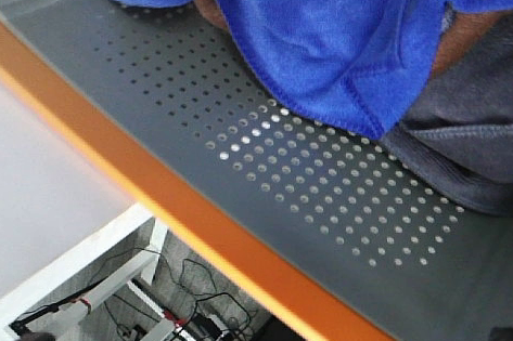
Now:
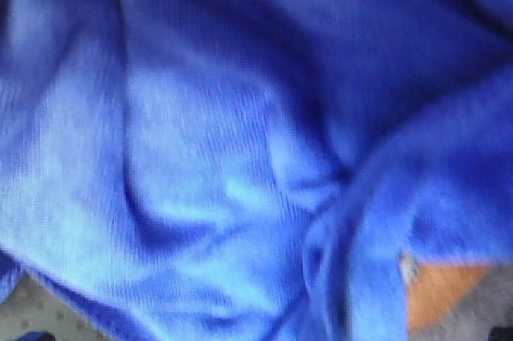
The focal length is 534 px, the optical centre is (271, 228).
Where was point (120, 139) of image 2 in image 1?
out of view
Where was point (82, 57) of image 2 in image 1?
out of view
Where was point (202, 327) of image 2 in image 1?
[300, 61]
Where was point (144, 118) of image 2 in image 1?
out of view
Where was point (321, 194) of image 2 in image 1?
out of view
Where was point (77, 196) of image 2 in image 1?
out of view
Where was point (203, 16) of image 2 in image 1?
out of view
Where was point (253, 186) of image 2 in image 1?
out of view
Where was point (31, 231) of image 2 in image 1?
out of view
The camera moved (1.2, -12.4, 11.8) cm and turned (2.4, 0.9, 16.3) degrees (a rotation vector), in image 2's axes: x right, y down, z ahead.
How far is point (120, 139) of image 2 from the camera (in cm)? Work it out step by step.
In image 1: out of view, so can't triangulate
Depth by eye ≈ 15.1 cm
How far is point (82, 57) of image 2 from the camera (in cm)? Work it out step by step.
In image 1: out of view, so can't triangulate
Depth by eye ≈ 13.6 cm
